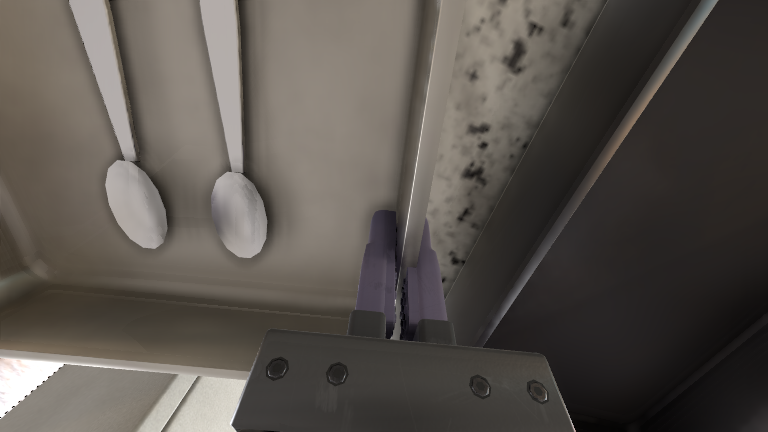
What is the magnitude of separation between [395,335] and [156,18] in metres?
0.16

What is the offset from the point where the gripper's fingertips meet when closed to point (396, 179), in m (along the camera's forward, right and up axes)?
(0.004, -0.001, 0.022)

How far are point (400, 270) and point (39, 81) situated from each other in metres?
0.18

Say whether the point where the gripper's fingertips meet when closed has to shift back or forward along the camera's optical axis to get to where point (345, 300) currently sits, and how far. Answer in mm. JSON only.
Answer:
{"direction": "forward", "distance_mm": 36}

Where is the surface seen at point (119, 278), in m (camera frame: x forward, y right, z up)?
(0.163, -0.157, -0.037)

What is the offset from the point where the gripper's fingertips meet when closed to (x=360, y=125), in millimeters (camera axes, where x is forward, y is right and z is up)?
(-5, -18, 46)

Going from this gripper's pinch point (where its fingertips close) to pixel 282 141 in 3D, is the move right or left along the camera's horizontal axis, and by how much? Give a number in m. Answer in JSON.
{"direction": "left", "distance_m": 0.055}

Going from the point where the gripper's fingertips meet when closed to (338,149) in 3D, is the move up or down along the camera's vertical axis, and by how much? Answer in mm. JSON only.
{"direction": "up", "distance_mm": 36}

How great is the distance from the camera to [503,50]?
6.40 inches

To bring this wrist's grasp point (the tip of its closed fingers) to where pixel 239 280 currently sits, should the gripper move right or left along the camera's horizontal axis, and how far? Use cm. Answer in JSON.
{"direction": "left", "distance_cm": 9.3}

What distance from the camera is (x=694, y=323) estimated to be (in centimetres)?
24.8

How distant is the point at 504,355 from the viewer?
0.218ft

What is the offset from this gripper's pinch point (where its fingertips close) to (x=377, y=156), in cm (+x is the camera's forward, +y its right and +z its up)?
(0.1, -1.0, 3.3)

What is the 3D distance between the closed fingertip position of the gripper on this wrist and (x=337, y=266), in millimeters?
50

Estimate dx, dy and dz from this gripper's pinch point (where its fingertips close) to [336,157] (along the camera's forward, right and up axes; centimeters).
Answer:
(0.2, -3.0, 3.2)

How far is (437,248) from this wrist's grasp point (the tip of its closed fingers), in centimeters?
9.9

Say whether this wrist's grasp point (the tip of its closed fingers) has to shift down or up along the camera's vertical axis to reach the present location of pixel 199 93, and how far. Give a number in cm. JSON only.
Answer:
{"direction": "up", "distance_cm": 5.8}

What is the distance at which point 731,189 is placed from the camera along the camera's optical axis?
195mm

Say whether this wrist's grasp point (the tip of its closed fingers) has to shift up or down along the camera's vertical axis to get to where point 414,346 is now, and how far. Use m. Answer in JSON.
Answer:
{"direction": "down", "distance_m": 0.027}

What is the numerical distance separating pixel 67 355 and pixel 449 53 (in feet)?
0.65
